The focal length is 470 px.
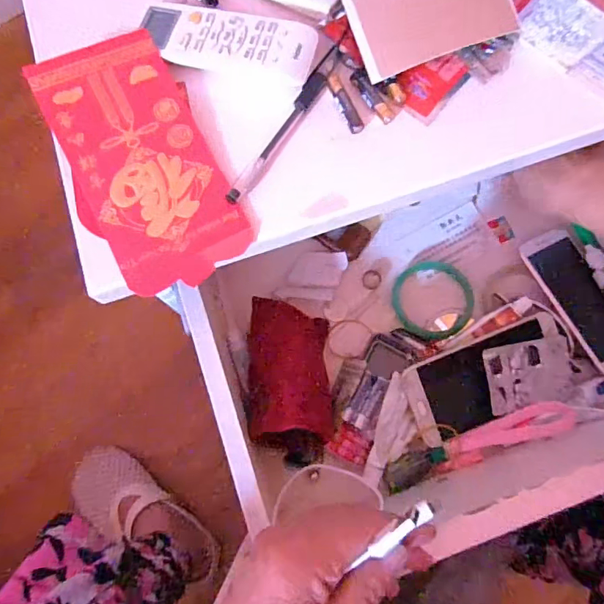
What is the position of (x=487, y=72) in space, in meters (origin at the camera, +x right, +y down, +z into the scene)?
(0.133, -0.165, 0.325)

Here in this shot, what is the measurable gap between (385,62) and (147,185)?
0.18 meters

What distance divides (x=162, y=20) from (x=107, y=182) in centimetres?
12.4

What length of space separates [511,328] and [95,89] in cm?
38.1

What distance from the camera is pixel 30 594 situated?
1.374ft

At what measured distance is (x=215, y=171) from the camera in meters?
0.31

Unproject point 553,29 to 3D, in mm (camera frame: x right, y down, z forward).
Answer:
(182, -197, 325)

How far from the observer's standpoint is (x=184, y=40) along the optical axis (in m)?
0.32

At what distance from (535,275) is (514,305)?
1.34 inches

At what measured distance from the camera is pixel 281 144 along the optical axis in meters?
0.31

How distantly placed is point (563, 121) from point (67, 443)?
2.292 feet

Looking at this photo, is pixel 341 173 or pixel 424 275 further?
pixel 424 275

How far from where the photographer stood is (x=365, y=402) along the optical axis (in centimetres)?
40.0

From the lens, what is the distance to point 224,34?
31.6cm

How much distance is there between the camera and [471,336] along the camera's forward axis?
1.408ft

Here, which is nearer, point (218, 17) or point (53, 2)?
point (218, 17)

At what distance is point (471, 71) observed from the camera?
1.066 ft

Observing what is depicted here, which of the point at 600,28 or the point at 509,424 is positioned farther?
the point at 509,424

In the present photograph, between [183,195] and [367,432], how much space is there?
0.777 ft

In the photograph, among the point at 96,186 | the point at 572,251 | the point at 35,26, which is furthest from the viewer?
the point at 572,251

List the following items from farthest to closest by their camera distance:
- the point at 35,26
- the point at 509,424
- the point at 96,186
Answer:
the point at 509,424, the point at 35,26, the point at 96,186

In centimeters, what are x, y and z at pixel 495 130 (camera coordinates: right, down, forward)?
(13.8, -12.2, 32.4)

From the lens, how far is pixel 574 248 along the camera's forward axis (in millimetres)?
447
